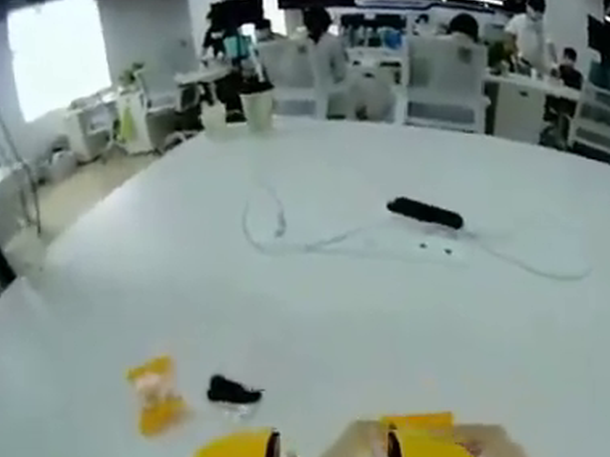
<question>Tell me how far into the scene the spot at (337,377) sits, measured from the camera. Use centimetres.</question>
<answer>The depth is 28.0 centimetres.</answer>
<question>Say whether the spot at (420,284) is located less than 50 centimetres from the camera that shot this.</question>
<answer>yep</answer>
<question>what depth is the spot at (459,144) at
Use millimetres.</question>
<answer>Estimated at 774 millimetres.</answer>
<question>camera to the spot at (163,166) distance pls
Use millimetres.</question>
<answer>It's about 811 millimetres away.</answer>
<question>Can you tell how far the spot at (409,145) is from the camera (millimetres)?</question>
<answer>Roughly 762 millimetres from the viewpoint.</answer>
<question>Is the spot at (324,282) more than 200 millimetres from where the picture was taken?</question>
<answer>yep</answer>
